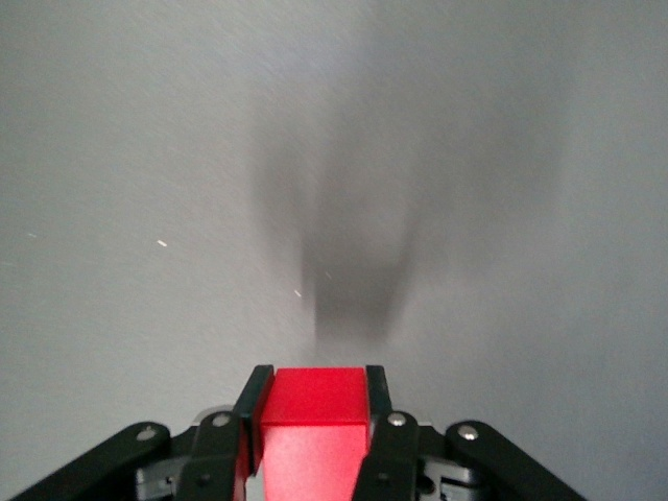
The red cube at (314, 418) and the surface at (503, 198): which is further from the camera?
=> The surface at (503, 198).
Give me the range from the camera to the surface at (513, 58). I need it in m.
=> About 0.183m.
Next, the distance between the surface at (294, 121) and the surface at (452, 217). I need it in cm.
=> About 8.8cm.
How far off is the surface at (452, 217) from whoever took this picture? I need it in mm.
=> About 197mm.
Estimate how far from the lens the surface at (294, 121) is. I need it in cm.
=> About 18.8cm.
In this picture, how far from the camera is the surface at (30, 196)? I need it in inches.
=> About 7.7in.
